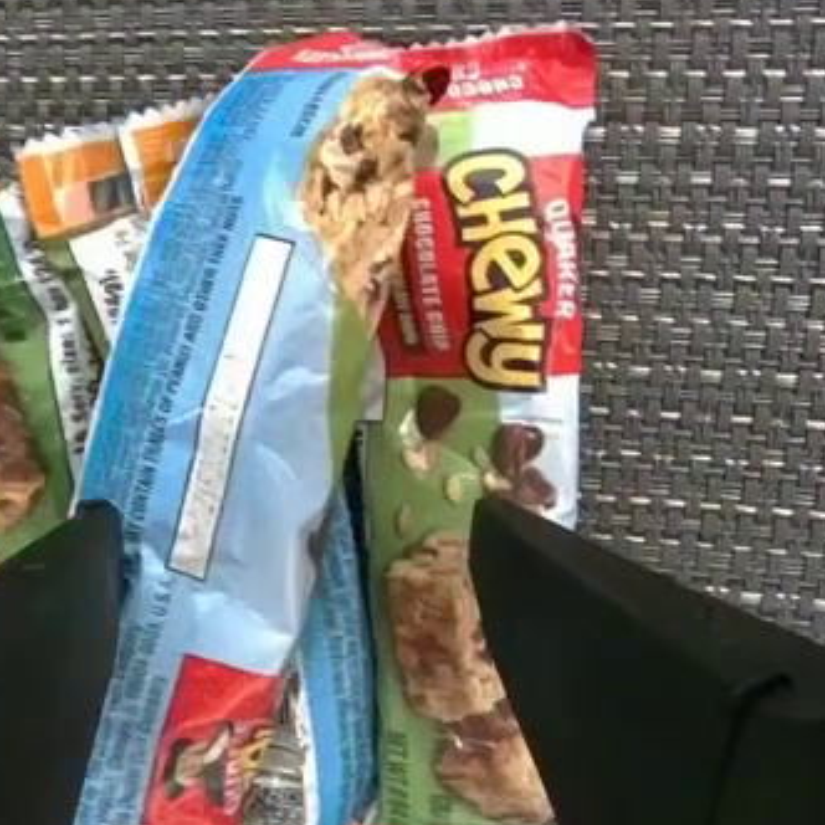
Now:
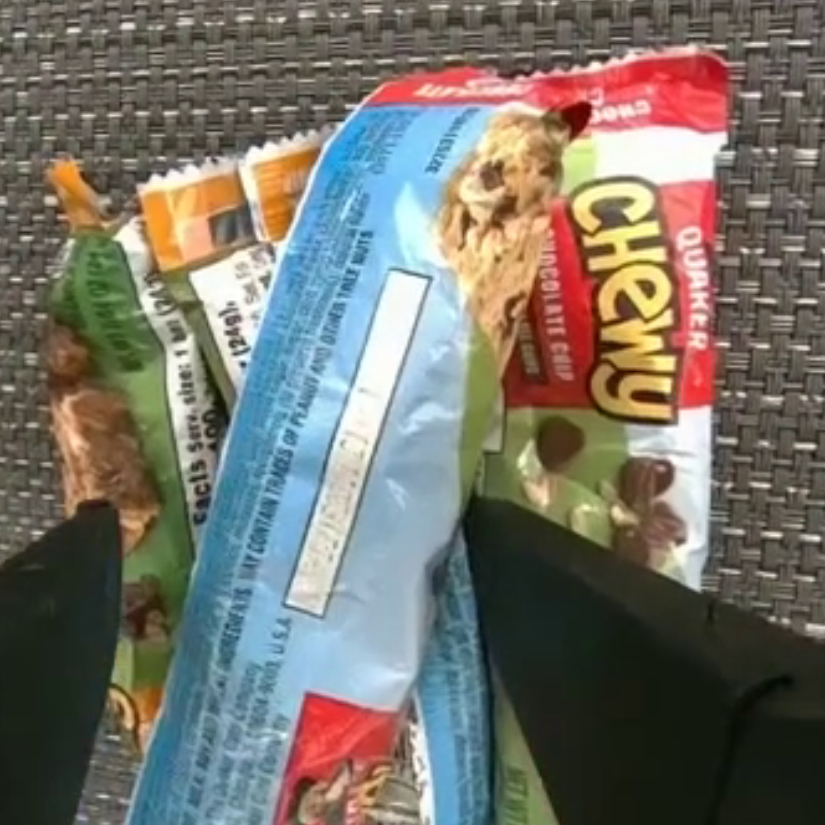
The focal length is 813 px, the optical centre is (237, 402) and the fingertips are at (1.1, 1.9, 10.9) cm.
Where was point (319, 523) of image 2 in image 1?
[195, 489]
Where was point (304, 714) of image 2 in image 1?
[183, 675]
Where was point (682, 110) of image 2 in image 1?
[552, 86]
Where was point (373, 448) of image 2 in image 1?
[242, 413]
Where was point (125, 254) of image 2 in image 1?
[2, 219]
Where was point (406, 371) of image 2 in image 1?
[271, 336]
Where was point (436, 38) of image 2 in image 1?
[320, 9]
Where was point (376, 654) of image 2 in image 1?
[256, 617]
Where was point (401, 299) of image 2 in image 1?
[266, 264]
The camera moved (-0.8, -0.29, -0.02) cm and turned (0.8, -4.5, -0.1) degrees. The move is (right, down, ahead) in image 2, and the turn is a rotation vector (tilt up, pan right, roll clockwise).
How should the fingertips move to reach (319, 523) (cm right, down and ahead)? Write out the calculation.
Same point in image 1: (195, 489)
Lens distortion: small
Corrected for the turn = (195, 489) rotated by (-0.8, 4.5, 0.1) degrees = (259, 500)
Shift in x = 259 − 319 = -60 px
Pixels from centre = 259 − 237 = 22 px
Depth = (focal length × move right − pixels from centre × move ahead) / shift = (813 × (-0.8) − 22 × (-0.02)) / (-60) = (-650.4 − (-0.44)) / (-60) = -649.96 / (-60) = 10.8 cm
Right of the camera = (x − centre x) × depth / focal length = (319 − 237) × 10.8 / 813 = 1.1 cm
Down from the camera = (y − centre y) × depth / focal length = (523 − 402) × 10.8 / 813 = 1.6 cm
From the fingertips = (right, down, depth) − fingertips = (1.1, 1.6, 10.8) − (1.1, 1.9, 10.9) = (0.0, -0.3, -0.1) cm
Would closing now pinch that exact spot? yes
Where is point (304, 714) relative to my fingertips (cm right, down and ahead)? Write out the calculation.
Same point in image 1: (183, 675)
Lens distortion: small
Corrected for the turn = (183, 675) rotated by (-0.8, 4.5, 0.1) degrees = (246, 687)
Shift in x = 246 − 304 = -58 px
Pixels from centre = 246 − 237 = 9 px
Depth = (focal length × move right − pixels from centre × move ahead) / shift = (813 × (-0.8) − 9 × (-0.02)) / (-58) = (-650.4 − (-0.18)) / (-58) = -650.22 / (-58) = 11.2 cm
Right of the camera = (x − centre x) × depth / focal length = (304 − 237) × 11.2 / 813 = 0.9 cm
Down from the camera = (y − centre y) × depth / focal length = (714 − 402) × 11.2 / 813 = 4.3 cm
From the fingertips = (right, down, depth) − fingertips = (0.9, 4.3, 11.2) − (1.1, 1.9, 10.9) = (-0.2, 2.4, 0.3) cm
Would closing now pinch that exact spot? no
